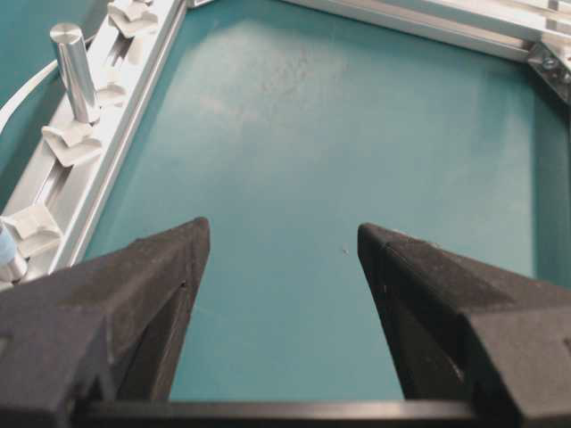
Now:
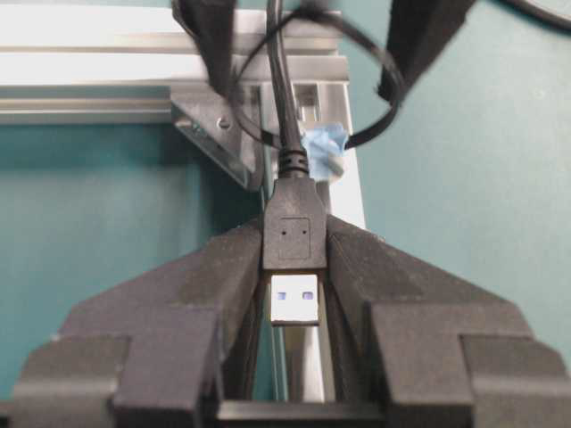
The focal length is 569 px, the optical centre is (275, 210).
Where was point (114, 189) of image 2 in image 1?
[487, 86]
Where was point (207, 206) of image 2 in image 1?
[537, 109]
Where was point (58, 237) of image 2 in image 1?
[457, 100]
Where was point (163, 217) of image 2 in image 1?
[513, 107]
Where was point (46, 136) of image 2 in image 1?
[452, 52]
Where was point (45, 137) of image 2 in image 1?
[451, 53]
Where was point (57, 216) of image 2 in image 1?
[457, 90]
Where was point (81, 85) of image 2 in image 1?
[502, 20]
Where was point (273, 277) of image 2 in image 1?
out of view
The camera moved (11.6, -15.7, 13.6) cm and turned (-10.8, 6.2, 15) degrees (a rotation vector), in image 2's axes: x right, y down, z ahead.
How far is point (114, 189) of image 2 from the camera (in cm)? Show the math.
Match in image 1: (487, 86)
Lens distortion: small
With the camera's turn undone = (487, 86) rotated by (10.8, -6.2, -15) degrees = (377, -72)
Parallax in x = 377 - 114 = 263 px
Pixels from centre = 377 - 275 = 102 px
Depth = (focal length * move right - pixels from centre * move ahead) / parallax = (569 * 11.6 - 102 * 13.6) / 263 = (6600.4 - 1387.2) / 263 = 5213.2 / 263 = 19.8 cm
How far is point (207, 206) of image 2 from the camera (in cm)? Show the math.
Match in image 1: (537, 109)
Lens distortion: small
With the camera's turn undone = (537, 109) rotated by (10.8, -6.2, -15) degrees = (431, -59)
Parallax in y = -59 - 206 = -265 px
Pixels from centre = -59 - 210 = -269 px
Depth = (focal length * move down - pixels from centre * move ahead) / parallax = (569 * (-15.7) - (-269) * 13.6) / (-265) = (-8933.3 - (-3658.4)) / (-265) = -5274.9 / (-265) = 19.9 cm
